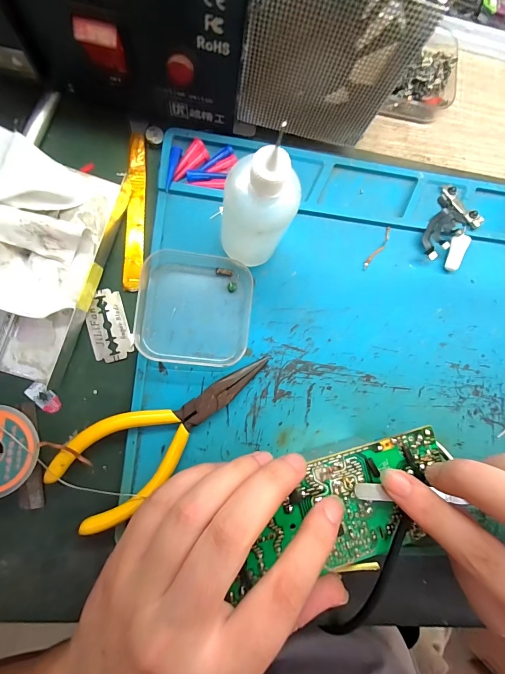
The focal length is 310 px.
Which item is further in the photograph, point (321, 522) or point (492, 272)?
point (492, 272)

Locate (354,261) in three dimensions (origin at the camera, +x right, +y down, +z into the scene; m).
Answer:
(0.067, -0.050, 0.204)

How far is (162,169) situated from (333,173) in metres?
0.109

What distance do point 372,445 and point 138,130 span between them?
232 millimetres

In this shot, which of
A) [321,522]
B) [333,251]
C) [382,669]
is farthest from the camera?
[382,669]

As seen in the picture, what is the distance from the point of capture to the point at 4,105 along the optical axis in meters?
0.177

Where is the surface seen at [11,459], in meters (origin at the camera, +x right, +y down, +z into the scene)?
(-0.124, 0.063, 0.159)

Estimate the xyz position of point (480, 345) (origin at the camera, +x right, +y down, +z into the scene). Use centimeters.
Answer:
(15.5, 0.6, 21.0)

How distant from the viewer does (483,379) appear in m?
0.208

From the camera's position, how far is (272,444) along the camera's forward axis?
18.8 centimetres

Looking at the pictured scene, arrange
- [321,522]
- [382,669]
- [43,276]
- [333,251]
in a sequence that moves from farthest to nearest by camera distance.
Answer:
[382,669]
[333,251]
[43,276]
[321,522]

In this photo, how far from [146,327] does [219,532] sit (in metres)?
0.112

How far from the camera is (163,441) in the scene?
0.182 meters

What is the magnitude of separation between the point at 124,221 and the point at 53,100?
0.079 m

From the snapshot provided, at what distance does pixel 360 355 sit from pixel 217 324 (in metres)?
0.094

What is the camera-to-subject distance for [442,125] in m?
0.227

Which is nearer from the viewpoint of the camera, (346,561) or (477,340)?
(346,561)

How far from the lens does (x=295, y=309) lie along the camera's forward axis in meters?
0.197

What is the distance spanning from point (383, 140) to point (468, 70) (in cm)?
9.0

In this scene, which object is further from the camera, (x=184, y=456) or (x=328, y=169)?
(x=328, y=169)

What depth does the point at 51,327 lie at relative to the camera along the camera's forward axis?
0.177 m

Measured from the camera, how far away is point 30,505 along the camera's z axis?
0.169m

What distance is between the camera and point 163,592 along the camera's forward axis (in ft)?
0.407
